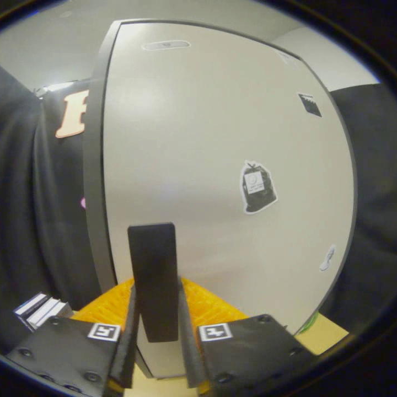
Range to point x=79, y=111? No need to be exact. Tell me briefly.
Estimated at 62 centimeters.
does the camera sit more than 35 centimeters from point x=30, y=131
Answer yes or no.
yes
How far into the scene is point x=41, y=242, counting from the camera? No need to be exact. Tell me briefly.
Estimated at 59 centimeters.
what is distance of point x=46, y=204 to the camera
No need to be exact. Tell me briefly.
Around 60 centimeters.
Estimate how far from the lens point x=49, y=115 is. No need to be exact. Tell me briefly.
Roughly 59 centimeters.
What's the distance to point x=84, y=276 from the camera position? No need to be exact. Tell me briefly.
63 centimeters, roughly.
